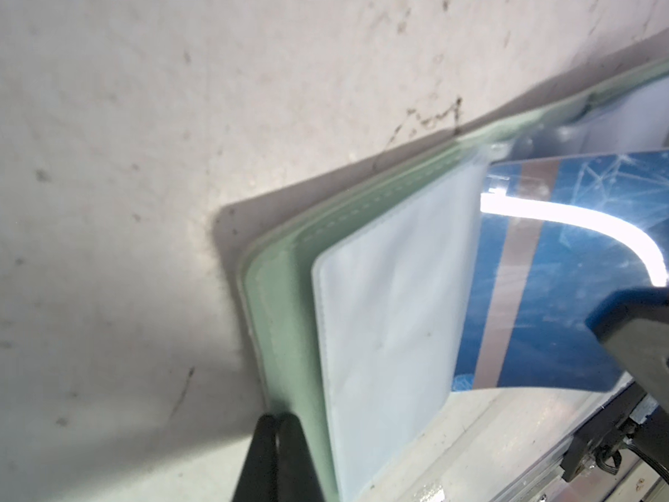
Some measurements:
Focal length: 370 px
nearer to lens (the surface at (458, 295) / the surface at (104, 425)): the surface at (104, 425)
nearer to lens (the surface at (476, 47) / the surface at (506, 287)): the surface at (476, 47)
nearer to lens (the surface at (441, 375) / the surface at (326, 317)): the surface at (326, 317)
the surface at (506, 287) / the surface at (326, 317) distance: 6 cm
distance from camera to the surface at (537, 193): 10 cm
